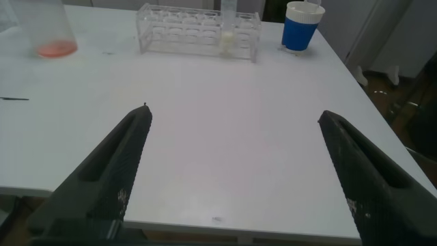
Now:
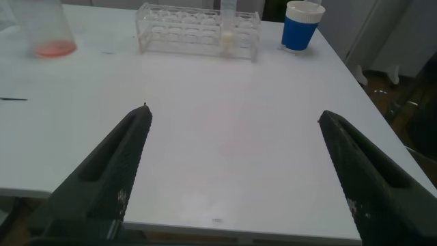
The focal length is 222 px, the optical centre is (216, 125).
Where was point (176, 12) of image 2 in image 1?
[177, 13]
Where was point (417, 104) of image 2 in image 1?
[417, 105]
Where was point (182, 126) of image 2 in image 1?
[183, 126]
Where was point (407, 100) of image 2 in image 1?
[407, 101]
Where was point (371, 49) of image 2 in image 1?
[371, 50]
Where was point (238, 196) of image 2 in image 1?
[238, 195]
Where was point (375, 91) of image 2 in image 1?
[375, 91]
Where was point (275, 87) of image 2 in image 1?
[275, 87]
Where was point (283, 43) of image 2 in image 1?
[283, 43]
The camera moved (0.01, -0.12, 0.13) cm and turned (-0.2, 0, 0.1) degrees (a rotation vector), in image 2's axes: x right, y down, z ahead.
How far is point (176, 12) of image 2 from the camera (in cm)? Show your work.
Match in image 1: (177, 13)
Lens distortion: small
Without the rotation = (177, 13) rotated by (0.2, 0, -0.1) degrees = (177, 12)
Parallax in x = 177 − 176 = 1 px, too small to triangulate
Estimated depth ≈ 45.6 cm
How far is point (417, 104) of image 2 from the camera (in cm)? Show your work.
Match in image 1: (417, 105)
Lens distortion: small
Without the rotation = (417, 105) rotated by (0.2, 0, -0.1) degrees = (417, 104)
Parallax in x = 417 − 417 = 0 px, too small to triangulate
Estimated depth ≈ 137.0 cm
